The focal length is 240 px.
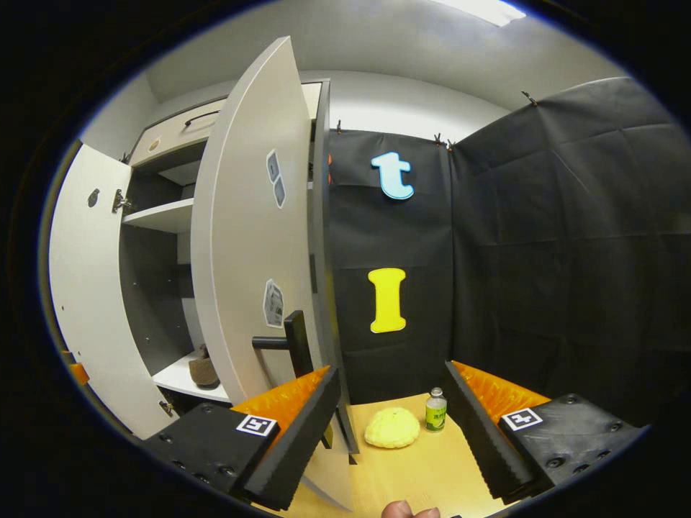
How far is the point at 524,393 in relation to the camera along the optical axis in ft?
0.217

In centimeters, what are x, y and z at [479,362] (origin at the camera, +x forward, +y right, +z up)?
(84.8, 61.0, -56.3)

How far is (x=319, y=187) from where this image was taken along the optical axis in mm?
358

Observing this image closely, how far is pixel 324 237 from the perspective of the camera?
1.179 ft

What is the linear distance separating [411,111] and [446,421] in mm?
2033

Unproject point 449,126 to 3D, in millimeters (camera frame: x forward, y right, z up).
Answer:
(1297, 706, 1112)

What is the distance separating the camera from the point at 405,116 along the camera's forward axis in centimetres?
129.9

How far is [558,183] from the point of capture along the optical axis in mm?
479

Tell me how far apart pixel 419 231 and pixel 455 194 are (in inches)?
12.37

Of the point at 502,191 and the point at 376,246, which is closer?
the point at 502,191

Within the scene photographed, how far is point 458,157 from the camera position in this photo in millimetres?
1035

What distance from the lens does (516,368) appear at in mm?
631

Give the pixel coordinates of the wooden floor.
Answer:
(418, 472)

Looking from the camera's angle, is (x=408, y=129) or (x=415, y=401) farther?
(x=408, y=129)

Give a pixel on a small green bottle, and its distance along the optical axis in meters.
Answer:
[435,411], 0.492 meters

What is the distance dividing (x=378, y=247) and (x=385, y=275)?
150 mm

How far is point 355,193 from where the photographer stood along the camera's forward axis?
1.020 m

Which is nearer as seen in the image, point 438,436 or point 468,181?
point 438,436

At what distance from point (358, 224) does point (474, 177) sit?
2.049 ft
